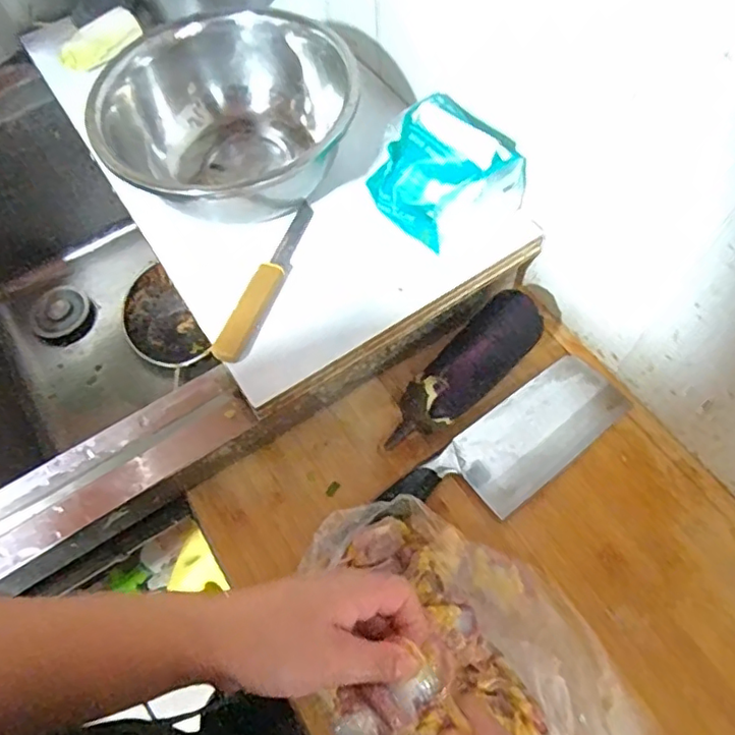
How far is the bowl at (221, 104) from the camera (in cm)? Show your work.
Endpoints: (84, 114), (355, 114)
Physical span: about 24.9 cm
Span in pixels = 355 - 84 = 271 px
Focal length: about 600 px
Distance from the camera = focal length * physical span / span in pixels = 600 * 24.9 / 271 = 55.1 cm
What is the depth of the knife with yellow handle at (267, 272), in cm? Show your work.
Endpoints: (311, 207), (221, 362)
Physical span: about 15.8 cm
Span in pixels = sqrt((311 - 221)^2 + (362 - 207)^2) = 179 px
Distance from the camera = focal length * physical span / span in pixels = 600 * 15.8 / 179 = 53.0 cm
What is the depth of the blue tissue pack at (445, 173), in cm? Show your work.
Endpoints: (394, 127), (516, 211)
Physical span: about 13.1 cm
Span in pixels = sqrt((516 - 394)^2 + (211 - 127)^2) = 148 px
Distance from the camera = focal length * physical span / span in pixels = 600 * 13.1 / 148 = 53.1 cm
